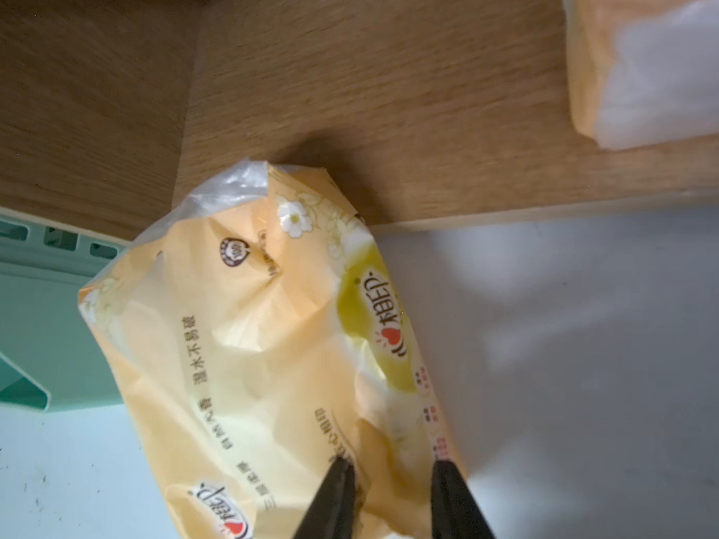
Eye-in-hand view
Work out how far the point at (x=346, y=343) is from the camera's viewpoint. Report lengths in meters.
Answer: About 0.098 meters.
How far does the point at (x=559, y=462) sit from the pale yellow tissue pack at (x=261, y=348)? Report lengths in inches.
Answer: About 3.9 inches.
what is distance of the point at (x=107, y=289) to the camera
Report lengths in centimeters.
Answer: Approximately 12.0 centimeters.
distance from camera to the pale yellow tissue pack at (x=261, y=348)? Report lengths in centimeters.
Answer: The pale yellow tissue pack at (x=261, y=348) sits about 10.1 centimeters away.
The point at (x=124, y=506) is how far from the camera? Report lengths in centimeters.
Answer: I'd estimate 20.6 centimeters.
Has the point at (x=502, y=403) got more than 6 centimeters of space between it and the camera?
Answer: Yep
